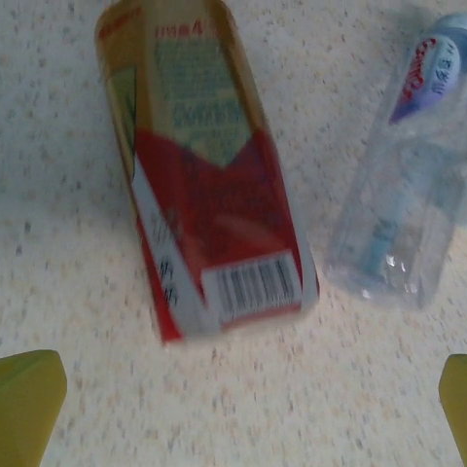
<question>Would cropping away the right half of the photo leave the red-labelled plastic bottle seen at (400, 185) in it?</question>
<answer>no</answer>
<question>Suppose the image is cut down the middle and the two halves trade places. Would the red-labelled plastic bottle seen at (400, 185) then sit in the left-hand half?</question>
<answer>yes</answer>
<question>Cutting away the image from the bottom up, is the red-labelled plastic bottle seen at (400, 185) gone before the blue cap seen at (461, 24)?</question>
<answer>yes</answer>
